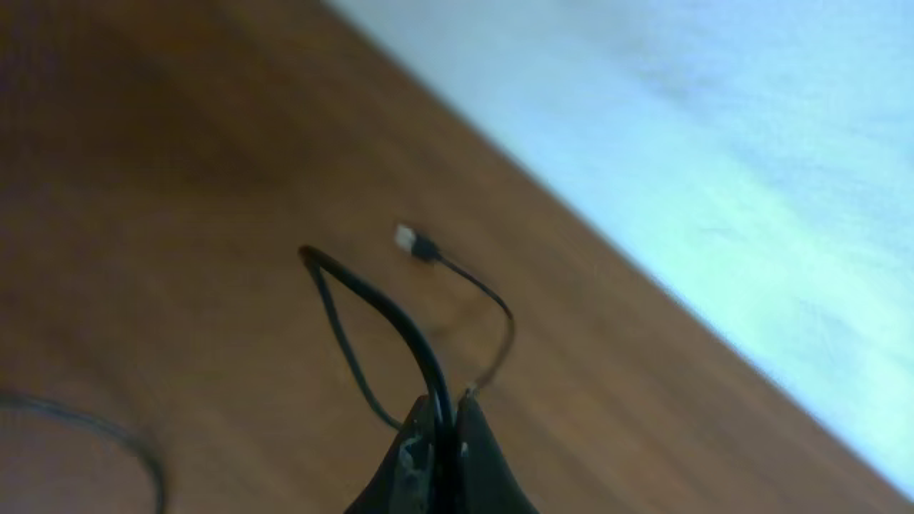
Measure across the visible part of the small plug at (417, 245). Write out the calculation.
True size ≈ 3.5 cm
Edge pixels: (395, 233), (439, 257)
Size in the image = √((439 - 395)² + (257 - 233)²) = 50 px
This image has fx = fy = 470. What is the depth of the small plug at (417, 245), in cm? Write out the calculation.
Distance from the camera = focal length × true size / size in the image = 470 × 3.5 / 50 = 32.9 cm
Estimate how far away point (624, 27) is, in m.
0.266
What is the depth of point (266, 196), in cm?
30.9
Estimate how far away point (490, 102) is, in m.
0.365
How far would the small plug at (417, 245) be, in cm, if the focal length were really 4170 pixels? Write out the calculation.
Distance from the camera = focal length × true size / size in the image = 4170 × 3.5 / 50 = 291.9 cm
